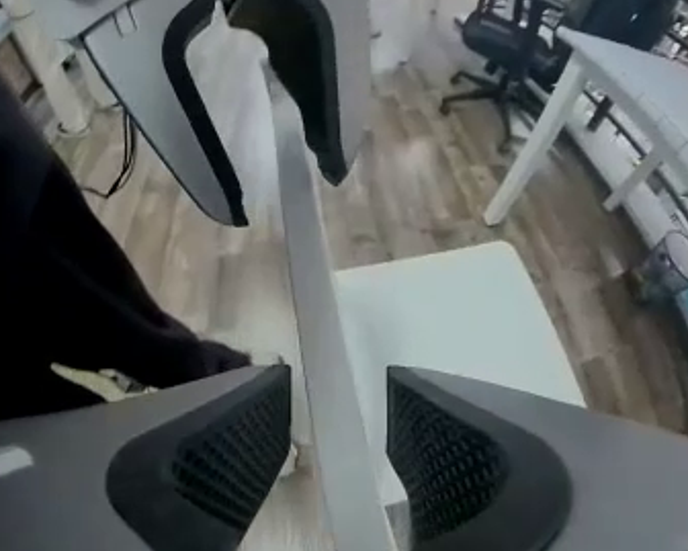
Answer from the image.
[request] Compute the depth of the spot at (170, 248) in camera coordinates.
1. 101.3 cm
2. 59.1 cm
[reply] 1. 101.3 cm
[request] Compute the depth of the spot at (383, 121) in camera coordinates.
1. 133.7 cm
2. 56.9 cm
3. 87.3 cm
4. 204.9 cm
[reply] 1. 133.7 cm
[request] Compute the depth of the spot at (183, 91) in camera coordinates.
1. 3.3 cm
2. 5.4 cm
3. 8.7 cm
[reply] 3. 8.7 cm
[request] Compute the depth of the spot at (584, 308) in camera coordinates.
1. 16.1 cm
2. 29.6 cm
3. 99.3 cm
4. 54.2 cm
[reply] 3. 99.3 cm
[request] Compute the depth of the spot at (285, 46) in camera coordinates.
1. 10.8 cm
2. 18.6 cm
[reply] 1. 10.8 cm
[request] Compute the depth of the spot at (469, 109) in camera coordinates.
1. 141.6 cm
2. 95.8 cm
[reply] 1. 141.6 cm
